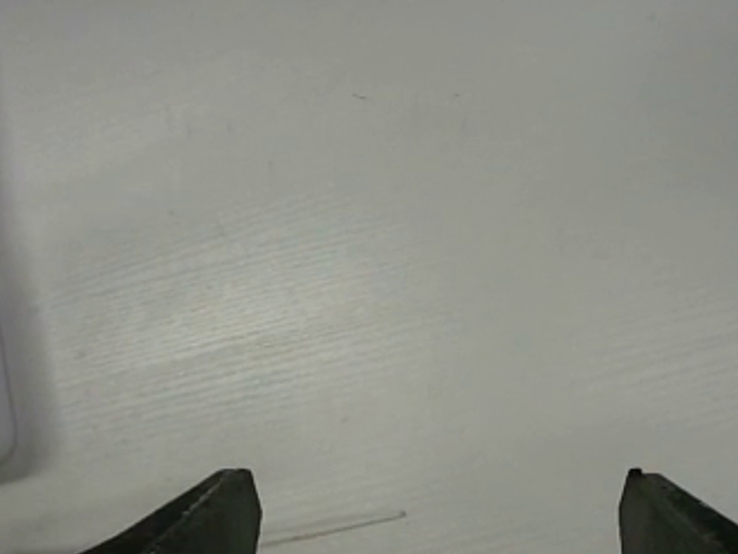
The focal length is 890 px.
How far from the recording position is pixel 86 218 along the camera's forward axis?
0.461 meters

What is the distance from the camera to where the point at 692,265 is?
14.69 inches

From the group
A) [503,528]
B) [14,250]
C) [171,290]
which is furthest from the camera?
[14,250]

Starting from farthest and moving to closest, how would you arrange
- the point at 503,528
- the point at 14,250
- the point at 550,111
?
1. the point at 14,250
2. the point at 550,111
3. the point at 503,528

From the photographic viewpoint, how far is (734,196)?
0.373 metres

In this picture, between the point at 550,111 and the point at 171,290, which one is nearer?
the point at 550,111

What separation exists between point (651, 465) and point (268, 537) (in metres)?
0.178

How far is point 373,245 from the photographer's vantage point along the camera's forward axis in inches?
16.35

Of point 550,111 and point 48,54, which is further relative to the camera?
point 48,54

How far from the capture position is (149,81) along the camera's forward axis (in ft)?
1.520

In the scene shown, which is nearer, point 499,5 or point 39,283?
point 499,5

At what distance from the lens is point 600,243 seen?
1.266 ft

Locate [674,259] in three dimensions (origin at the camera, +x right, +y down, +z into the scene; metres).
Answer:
(0.132, -0.008, 0.376)

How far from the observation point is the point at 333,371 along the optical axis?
1.349ft

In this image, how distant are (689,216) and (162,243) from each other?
250mm

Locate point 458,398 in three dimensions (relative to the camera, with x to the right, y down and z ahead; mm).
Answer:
(41, 54, 392)

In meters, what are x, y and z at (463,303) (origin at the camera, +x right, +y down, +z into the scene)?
(0.043, 0.013, 0.399)

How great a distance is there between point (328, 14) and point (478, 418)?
0.679 ft

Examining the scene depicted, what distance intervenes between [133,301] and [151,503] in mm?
99

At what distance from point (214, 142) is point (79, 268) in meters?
0.093

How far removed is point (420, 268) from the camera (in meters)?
0.407

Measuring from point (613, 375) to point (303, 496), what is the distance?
151 millimetres

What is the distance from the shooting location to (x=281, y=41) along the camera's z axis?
0.446 meters
